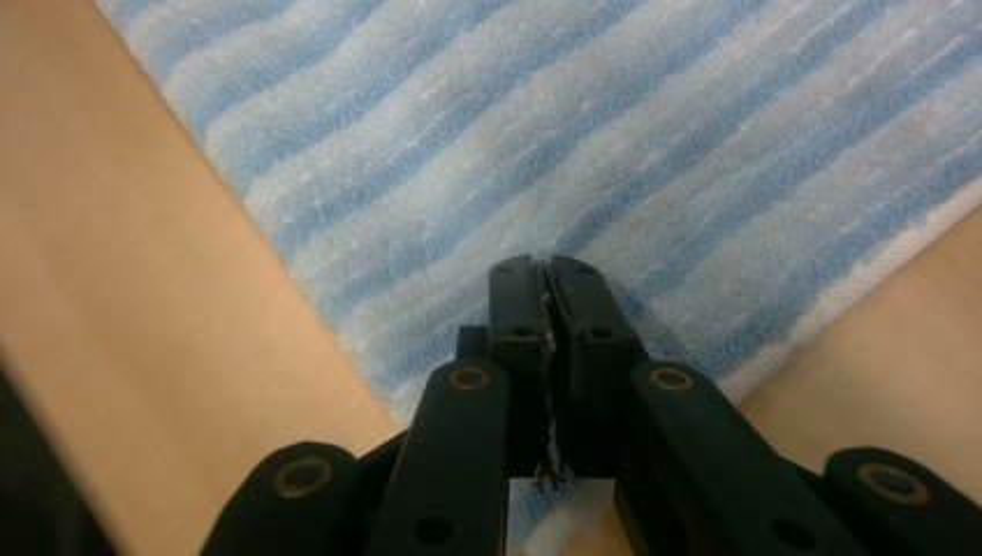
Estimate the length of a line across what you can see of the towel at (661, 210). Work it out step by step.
Physical size ~ 16.6 cm
Endpoints: (248, 210), (971, 210)
Size in pixels = 971 - 248 = 723 px
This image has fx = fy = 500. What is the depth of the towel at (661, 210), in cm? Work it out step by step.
Depth = focal length * physical size / size in pixels = 500 * 16.6 / 723 = 11.5 cm
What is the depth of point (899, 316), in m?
0.105
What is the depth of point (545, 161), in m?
0.122
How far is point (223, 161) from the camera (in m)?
0.130
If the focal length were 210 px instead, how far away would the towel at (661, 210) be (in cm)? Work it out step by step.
Depth = focal length * physical size / size in pixels = 210 * 16.6 / 723 = 4.8 cm
